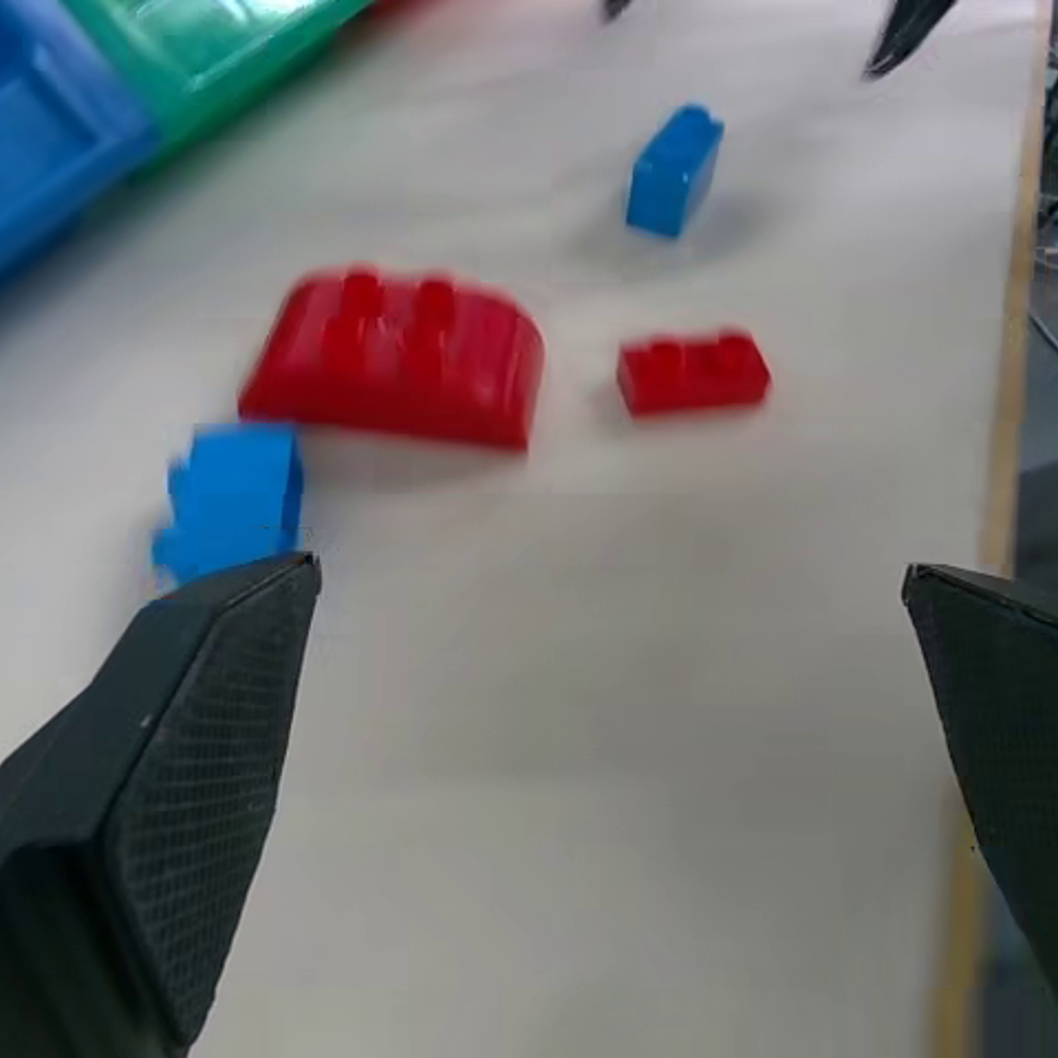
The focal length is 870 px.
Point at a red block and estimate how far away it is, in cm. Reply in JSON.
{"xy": [435, 358], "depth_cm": 17.8}
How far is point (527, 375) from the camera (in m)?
0.189
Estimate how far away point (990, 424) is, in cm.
19.6
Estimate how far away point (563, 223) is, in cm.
23.8
